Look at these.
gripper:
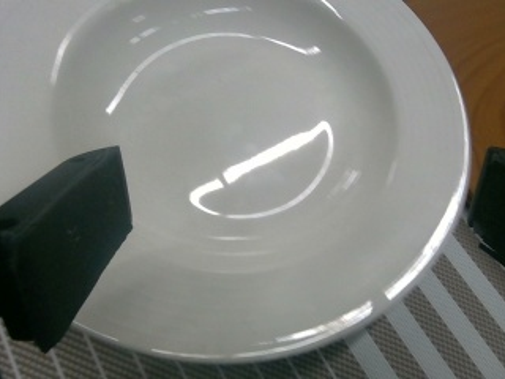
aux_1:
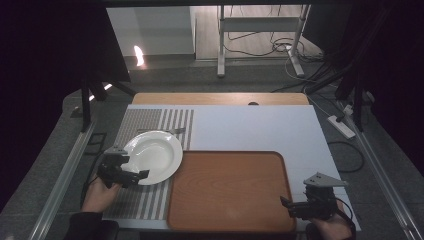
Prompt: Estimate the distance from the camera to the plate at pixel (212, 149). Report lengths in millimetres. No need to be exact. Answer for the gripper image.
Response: 162 millimeters.

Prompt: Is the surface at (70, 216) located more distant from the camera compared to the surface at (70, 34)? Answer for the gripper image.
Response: No.

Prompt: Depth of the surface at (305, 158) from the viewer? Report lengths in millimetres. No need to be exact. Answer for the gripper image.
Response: 164 millimeters.

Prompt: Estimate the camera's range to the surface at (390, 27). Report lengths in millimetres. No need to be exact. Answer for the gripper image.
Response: 173 millimeters.

